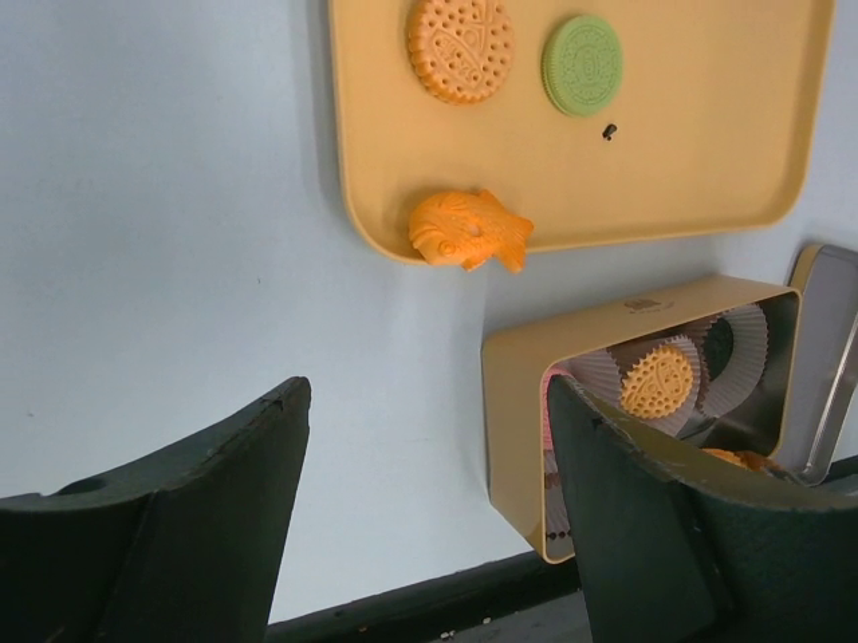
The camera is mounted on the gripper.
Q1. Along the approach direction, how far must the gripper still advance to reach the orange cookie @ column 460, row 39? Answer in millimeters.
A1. 145 mm

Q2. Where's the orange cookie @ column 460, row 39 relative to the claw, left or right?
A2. Right

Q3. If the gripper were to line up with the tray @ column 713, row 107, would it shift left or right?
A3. Right

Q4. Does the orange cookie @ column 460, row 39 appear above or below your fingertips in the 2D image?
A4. Above

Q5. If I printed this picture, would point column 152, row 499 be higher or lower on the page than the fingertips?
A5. Lower

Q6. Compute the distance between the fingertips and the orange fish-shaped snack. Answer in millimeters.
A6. 94 mm

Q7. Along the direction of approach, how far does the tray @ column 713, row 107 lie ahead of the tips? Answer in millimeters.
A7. 206 mm

